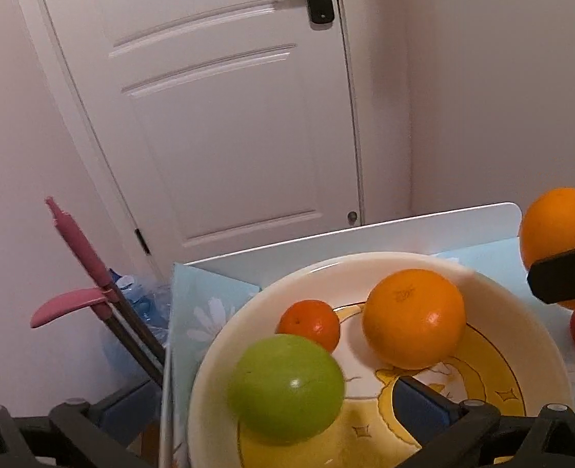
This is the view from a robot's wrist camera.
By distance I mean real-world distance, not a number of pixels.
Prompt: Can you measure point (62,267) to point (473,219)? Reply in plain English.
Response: About 92 cm apart.

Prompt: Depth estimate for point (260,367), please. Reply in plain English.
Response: Roughly 17 cm.

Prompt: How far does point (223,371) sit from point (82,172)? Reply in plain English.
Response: Just about 107 cm.

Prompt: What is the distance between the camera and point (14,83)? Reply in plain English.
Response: Close to 73 cm.

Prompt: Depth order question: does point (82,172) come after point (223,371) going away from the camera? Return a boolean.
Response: true

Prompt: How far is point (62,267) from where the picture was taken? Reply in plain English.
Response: It's 85 cm away.

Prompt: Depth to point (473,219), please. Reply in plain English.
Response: Approximately 27 cm.

